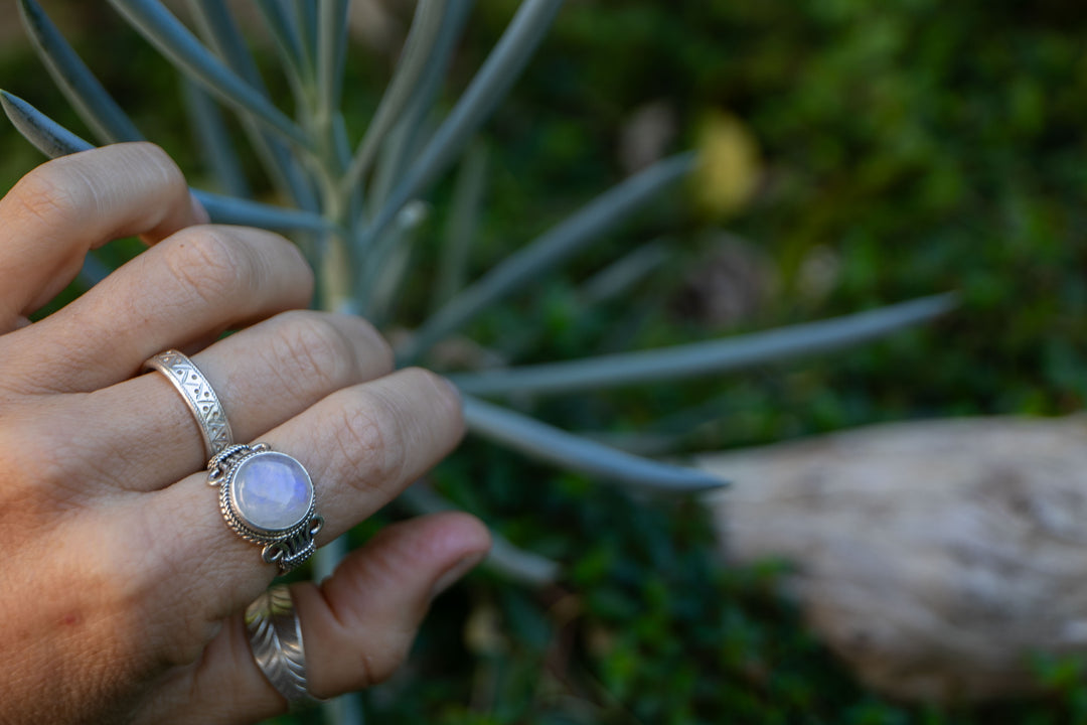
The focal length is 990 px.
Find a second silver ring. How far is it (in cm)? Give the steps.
Pixel: (195, 398)
Endpoints: (165, 351), (227, 446)
Size in pixels = √((227 - 165)² + (446 - 351)²) = 113 px
True size ≈ 1.5 cm
Distance = focal length · true size / size in pixels = 990 · 1.5 / 113 = 13.1 cm
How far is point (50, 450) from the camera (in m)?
0.12
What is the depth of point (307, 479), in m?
0.13
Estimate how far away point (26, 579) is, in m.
0.12
